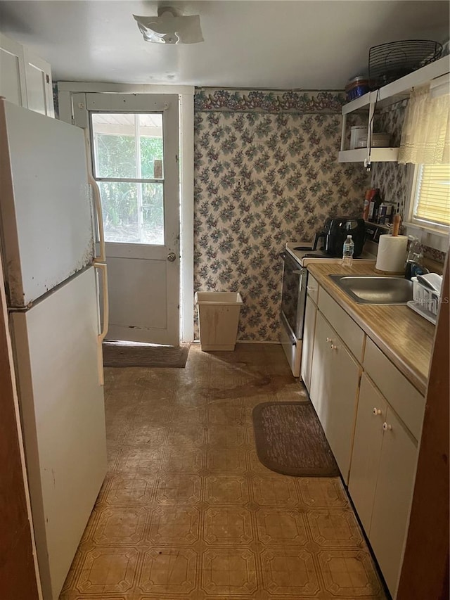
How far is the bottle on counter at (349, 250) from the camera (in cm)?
292.6
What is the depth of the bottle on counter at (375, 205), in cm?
322.9
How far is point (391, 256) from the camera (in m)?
2.525
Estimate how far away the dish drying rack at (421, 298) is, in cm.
187.4
